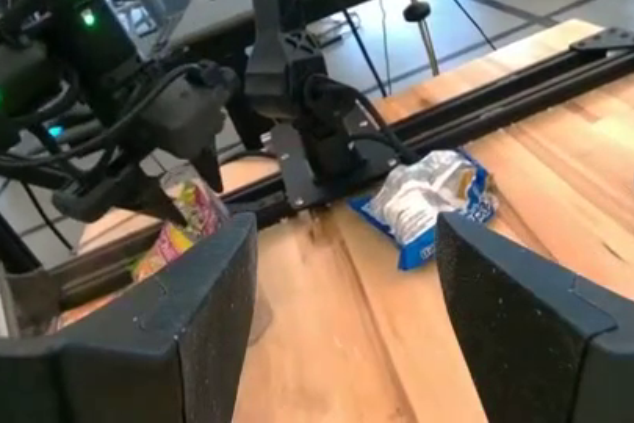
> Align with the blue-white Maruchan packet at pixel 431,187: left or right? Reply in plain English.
In the photo, the blue-white Maruchan packet at pixel 431,187 is found to the right of the gripper.
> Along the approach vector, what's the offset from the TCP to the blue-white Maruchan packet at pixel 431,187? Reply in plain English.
The remaining forward travel before the fingers are even with the blue-white Maruchan packet at pixel 431,187 is 32.7 cm.
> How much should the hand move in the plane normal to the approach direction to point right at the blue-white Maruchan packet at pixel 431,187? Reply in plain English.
The alignment correction needed for the blue-white Maruchan packet at pixel 431,187 in the end effector's frame is 10.6 cm right and 14.5 cm down.
